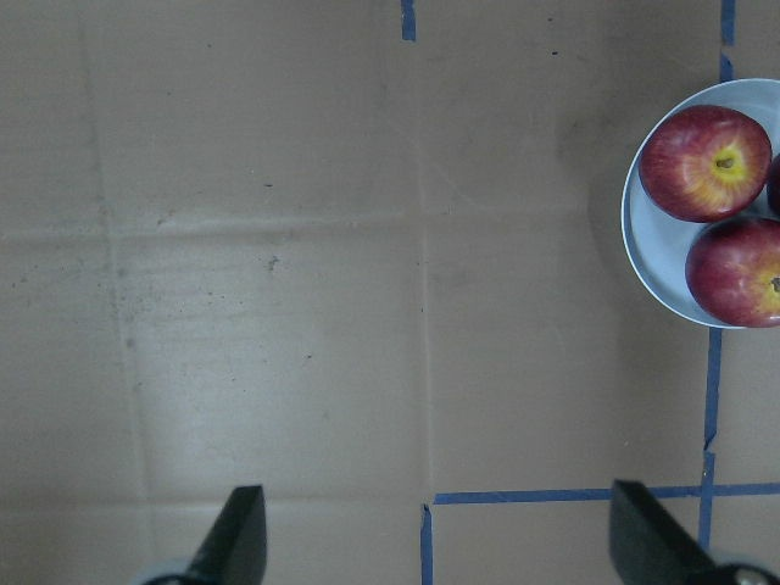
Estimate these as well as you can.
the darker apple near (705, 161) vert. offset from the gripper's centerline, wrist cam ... Up: 121 millimetres
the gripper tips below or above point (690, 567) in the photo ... Above
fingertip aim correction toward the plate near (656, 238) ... Right: 186 millimetres; up: 72 millimetres
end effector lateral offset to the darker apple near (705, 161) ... Right: 186 millimetres
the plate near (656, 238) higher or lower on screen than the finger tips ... Higher
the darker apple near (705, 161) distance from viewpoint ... 361 millimetres
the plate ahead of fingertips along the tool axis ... 279 millimetres
